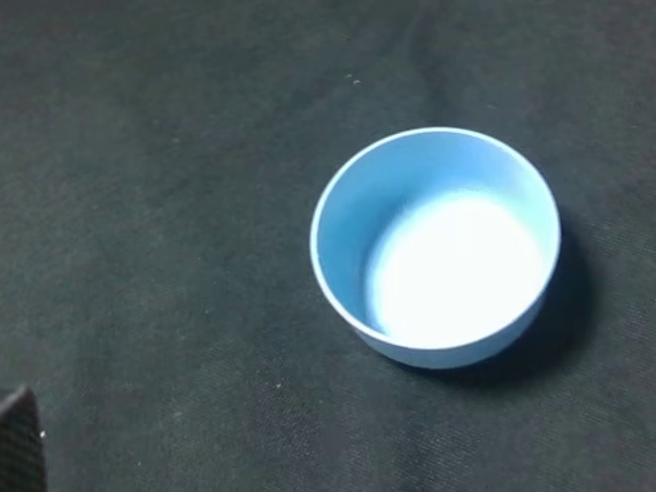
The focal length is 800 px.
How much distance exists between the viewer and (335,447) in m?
0.385

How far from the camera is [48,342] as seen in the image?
17.31 inches

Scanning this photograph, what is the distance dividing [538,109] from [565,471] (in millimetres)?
196

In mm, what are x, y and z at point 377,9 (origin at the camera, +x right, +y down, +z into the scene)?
(31, -147, 501)

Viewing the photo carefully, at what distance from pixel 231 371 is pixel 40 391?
10.3cm

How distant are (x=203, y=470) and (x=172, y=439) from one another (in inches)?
0.91

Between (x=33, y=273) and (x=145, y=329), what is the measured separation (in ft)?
0.265

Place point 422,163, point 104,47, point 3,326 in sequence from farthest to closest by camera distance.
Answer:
point 104,47 > point 3,326 > point 422,163

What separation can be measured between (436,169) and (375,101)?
79 millimetres

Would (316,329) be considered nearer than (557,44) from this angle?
Yes

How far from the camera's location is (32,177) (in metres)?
0.493

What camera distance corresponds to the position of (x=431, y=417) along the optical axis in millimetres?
384

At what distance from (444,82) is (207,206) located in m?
0.155

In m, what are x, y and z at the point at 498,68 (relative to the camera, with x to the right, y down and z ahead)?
(0.099, -0.103, 0.466)

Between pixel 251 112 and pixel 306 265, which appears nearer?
pixel 306 265

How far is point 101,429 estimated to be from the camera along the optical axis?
41.2cm

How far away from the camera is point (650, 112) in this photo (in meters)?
0.435

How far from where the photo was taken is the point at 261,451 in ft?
1.283

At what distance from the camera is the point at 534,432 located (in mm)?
372

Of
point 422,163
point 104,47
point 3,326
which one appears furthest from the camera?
point 104,47

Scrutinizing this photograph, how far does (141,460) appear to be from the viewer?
400 mm

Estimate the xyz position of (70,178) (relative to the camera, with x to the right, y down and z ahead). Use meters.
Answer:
(-0.155, -0.041, 0.488)
